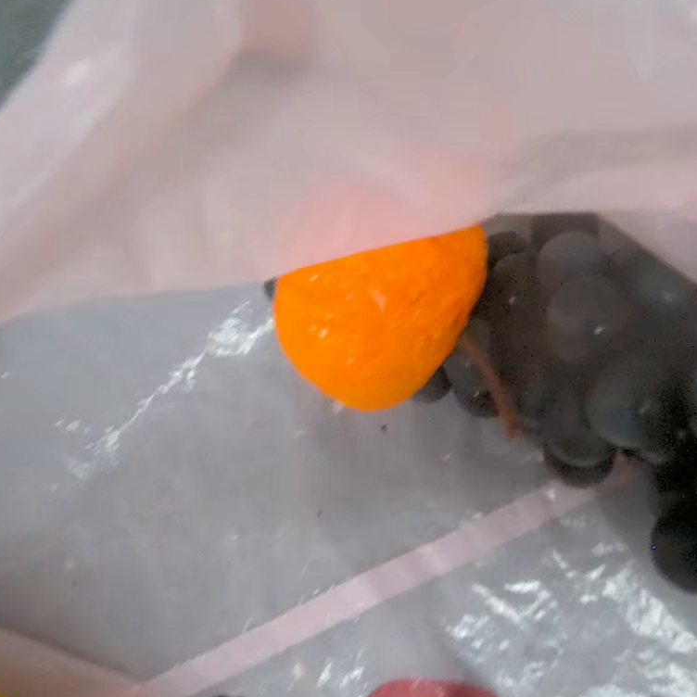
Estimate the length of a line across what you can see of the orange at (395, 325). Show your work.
Real span: about 4.3 cm
Edge pixels: (284, 351), (473, 307)
Apparent span = sqrt((473 - 284)^2 + (351 - 307)^2) = 194 px
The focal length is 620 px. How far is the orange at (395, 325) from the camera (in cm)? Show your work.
Depth = focal length * real span / apparent span = 620 * 4.3 / 194 = 13.7 cm
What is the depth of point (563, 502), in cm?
18.1
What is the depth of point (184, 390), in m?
0.22
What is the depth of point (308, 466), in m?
0.20
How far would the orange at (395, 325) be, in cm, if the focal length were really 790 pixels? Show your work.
Depth = focal length * real span / apparent span = 790 * 4.3 / 194 = 17.5 cm
